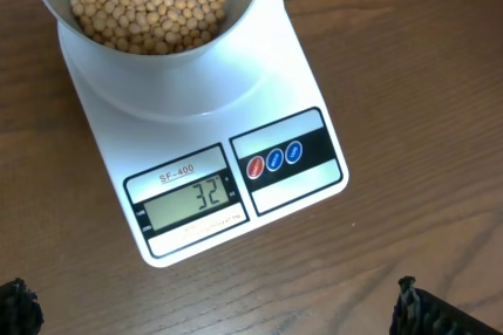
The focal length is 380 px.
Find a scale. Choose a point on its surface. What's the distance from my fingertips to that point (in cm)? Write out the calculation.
Where the fingertips would meet: at (215, 309), depth ≈ 9.5 cm
Scale: at (209, 120), depth ≈ 24.8 cm
Forward = object depth - fingertip depth = 24.8 - 9.5 = 15.3 cm
Right of the fingertips ≈ -0.6 cm
Down from the fingertips ≈ -6.9 cm
Distance = √(forward² + right² + down²) = √(15.3² + (-0.6)² + (-6.9)²) = 16.8 cm
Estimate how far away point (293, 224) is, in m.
0.27
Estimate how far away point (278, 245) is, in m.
0.27
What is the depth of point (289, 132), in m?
0.26
